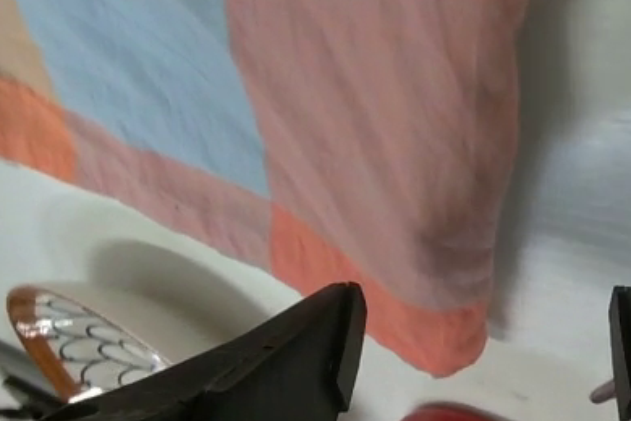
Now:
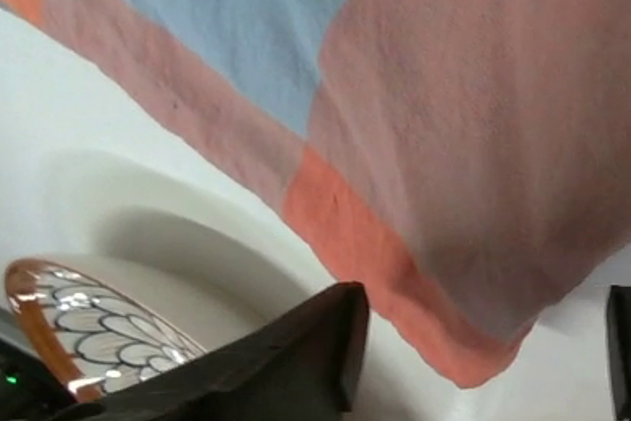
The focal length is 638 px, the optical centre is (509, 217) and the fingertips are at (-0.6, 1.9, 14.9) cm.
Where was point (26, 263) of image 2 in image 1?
[19, 292]
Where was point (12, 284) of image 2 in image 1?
[14, 314]
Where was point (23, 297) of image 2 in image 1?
[27, 328]
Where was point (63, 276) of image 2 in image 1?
[57, 306]
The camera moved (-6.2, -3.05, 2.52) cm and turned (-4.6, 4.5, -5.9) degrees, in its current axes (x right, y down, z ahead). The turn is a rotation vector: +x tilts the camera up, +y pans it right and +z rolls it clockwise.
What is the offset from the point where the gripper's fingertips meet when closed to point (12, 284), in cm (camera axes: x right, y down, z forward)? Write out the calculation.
Same point in image 1: (14, 314)
Lens distortion: small
Without the rotation = (14, 314) rotated by (4.6, -4.5, 5.9) degrees = (-74, 210)
Disparity in x = -74 − 12 = -86 px
Pixels from centre = -74 − 509 = -583 px
Depth = (focal length × move right − pixels from centre × move ahead) ÷ disparity = (638 × (-6.2) − (-583) × 2.52) ÷ (-86) = (-3955.6 − (-1469.16)) ÷ (-86) = -2486.44 ÷ (-86) = 28.9 cm
Right of the camera ≈ -22.9 cm
Down from the camera ≈ 3.1 cm
Offset = (right, down, depth) − fingertips = (-22.9, 3.1, 28.9) − (-0.6, 1.9, 14.9) = (-22.3, 1.2, 14.0) cm
Between the fingers? no
